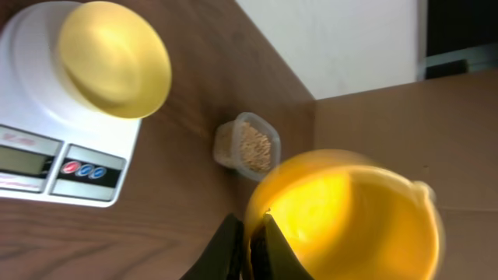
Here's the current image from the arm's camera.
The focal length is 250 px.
* **the yellow scoop at pixel (114, 58) left or right of hand:** left
* **the blue MODE button at pixel (99, 172) forward offset from the jaw tips along the gripper's axis (inches):** 7.0
* **the blue MODE button at pixel (99, 172) side relative to gripper (left/right):** left
* **the scale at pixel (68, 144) left or right of hand:** left
* **the scale range from camera (inches):** 10.5
